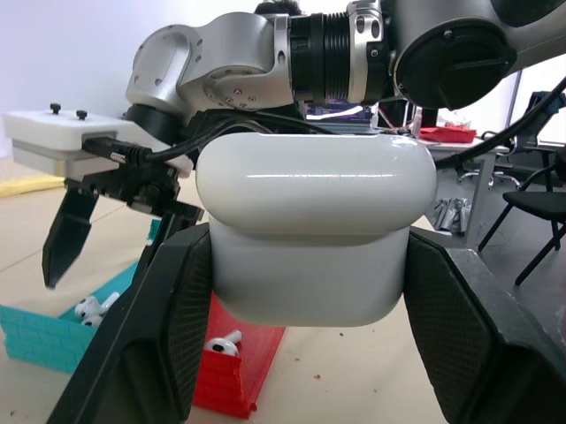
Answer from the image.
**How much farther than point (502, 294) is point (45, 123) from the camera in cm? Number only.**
9.3

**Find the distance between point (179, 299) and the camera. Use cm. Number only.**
6.5

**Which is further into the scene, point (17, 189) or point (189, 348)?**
point (17, 189)

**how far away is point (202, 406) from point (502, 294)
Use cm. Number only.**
17.2

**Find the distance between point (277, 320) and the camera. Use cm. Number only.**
9.0

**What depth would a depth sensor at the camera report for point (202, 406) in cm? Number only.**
18.4

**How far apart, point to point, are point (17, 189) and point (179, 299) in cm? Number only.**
60.5

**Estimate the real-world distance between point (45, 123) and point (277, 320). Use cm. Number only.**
14.2

